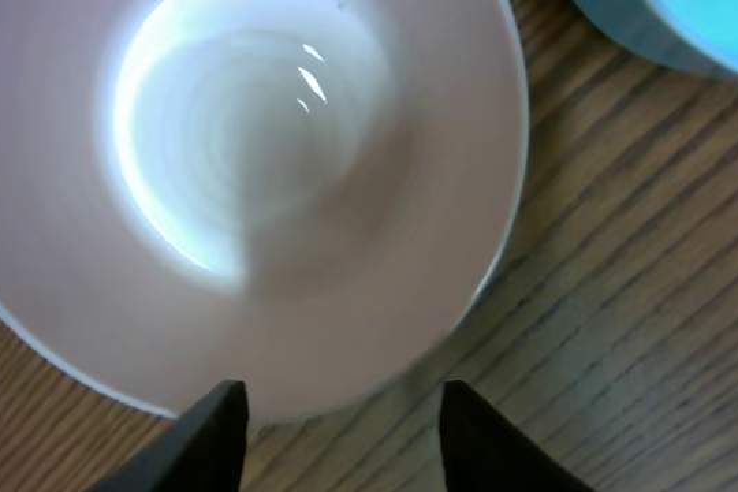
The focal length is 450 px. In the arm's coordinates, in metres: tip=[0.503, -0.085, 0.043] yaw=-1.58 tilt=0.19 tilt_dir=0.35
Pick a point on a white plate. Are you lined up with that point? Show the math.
White plate: at (290, 291)
Going straight down, the gripper lands at: (347, 316)
Offset right in the image ≈ -0.018 m
Offset up in the image ≈ 0.008 m
Image right, in the arm's axes = (cos(yaw), sin(yaw)) = (cos(-1.58), sin(-1.58)) = (-0.009, -1.000)
Image up, in the arm's axes = (-sin(yaw), cos(yaw)) = (1.000, -0.009)
Move = offset right * image right + offset up * image up = -0.018 * (-0.009, -1.000) + 0.008 * (1.000, -0.009) = (0.008, 0.018) m
Goal = tip + move = (0.503, -0.085) + (0.008, 0.018) = (0.511, -0.067) m
Distance to move = sqrt(0.008^2 + 0.018^2) = 0.01970 m
Lined up (within 0.02 m)? 0.01970 < 0.02, so yes
